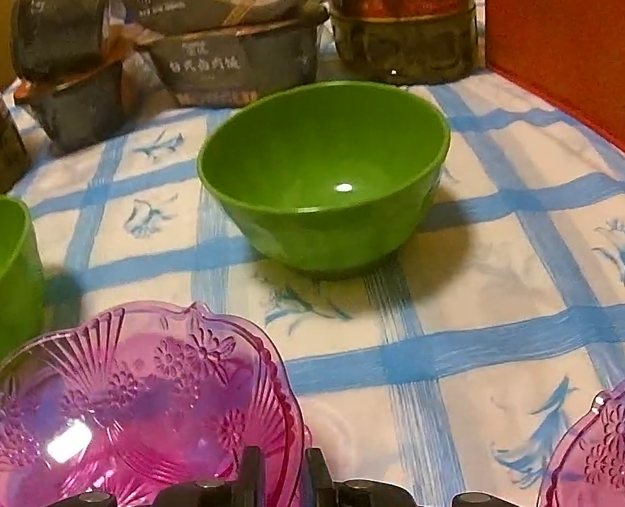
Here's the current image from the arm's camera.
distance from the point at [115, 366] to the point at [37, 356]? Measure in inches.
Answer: 1.5 in
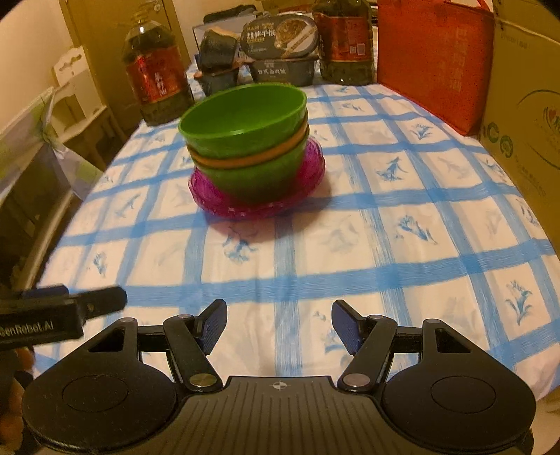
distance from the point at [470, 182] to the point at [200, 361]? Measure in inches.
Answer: 16.8 in
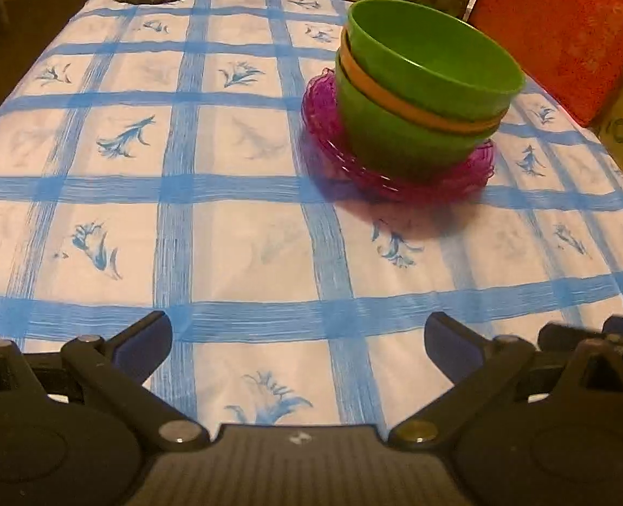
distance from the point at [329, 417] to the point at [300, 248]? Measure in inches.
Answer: 4.9 in
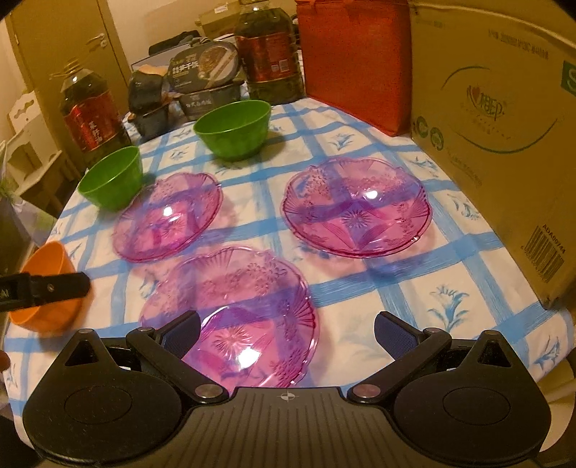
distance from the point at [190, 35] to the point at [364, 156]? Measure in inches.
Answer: 49.0 in
